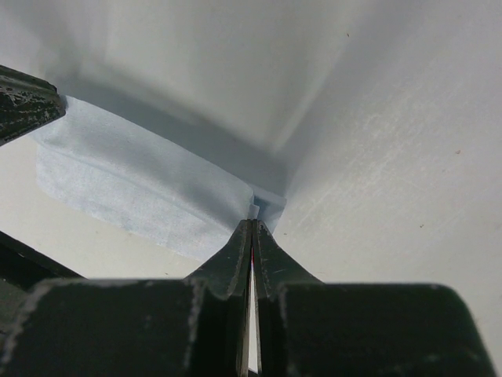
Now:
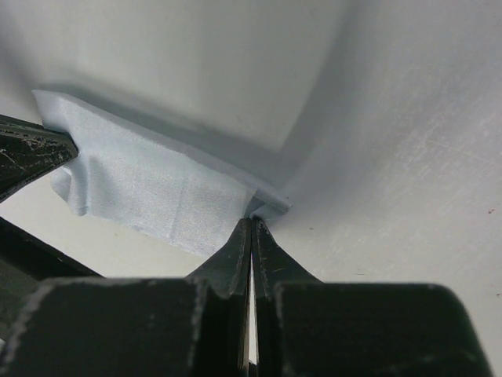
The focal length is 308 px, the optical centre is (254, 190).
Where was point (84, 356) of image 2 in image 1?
on the gripper
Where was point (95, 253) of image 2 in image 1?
[71, 250]
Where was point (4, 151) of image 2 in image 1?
moved
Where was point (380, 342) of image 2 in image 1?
on the gripper
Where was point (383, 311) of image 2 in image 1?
on the gripper
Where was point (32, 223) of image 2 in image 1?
[0, 217]
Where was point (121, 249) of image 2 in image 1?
[102, 247]
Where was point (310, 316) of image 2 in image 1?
on the gripper
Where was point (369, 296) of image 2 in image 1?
on the gripper
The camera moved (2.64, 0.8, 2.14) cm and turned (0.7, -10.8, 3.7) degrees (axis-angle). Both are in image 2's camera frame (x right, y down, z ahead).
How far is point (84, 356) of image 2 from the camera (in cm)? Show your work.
Same point in image 1: it moves with the camera, so can't triangulate
Depth by eye ≈ 3.0 cm
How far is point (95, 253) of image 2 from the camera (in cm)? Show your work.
Same point in image 1: (71, 250)
Lens distortion: small
Without the rotation = (71, 250) rotated by (-0.7, 10.8, -3.7) degrees = (146, 258)
Parallax in x = 146 − 95 = 51 px
Pixels from centre = 146 − 254 = -108 px
Depth = (focal length × move right − pixels from centre × move ahead) ÷ parallax = (308 × 2.64 − (-108) × 2.14) ÷ 51 = (813.12 − (-231.12)) ÷ 51 = 1044.24 ÷ 51 = 20.5 cm
